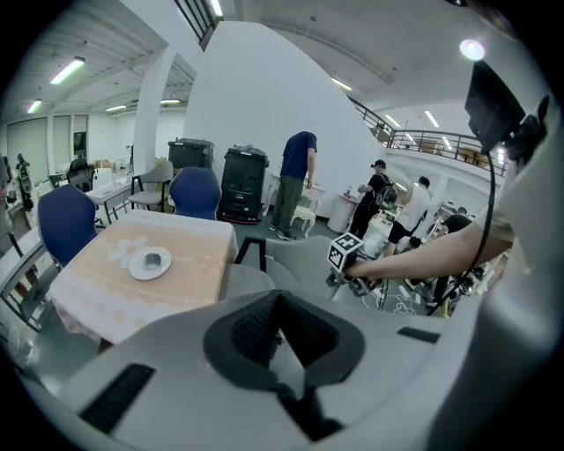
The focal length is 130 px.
The z-distance from the camera to the seat at pixel x=246, y=283 is 64 cm.
The range from the camera to point x=332, y=228 is 270 cm.
Looking at point x=316, y=131 and point x=386, y=144, what sits nearer the lens is point x=316, y=131.
The camera's distance to point x=345, y=285 is greater than its distance to point x=261, y=241 by 66 cm.
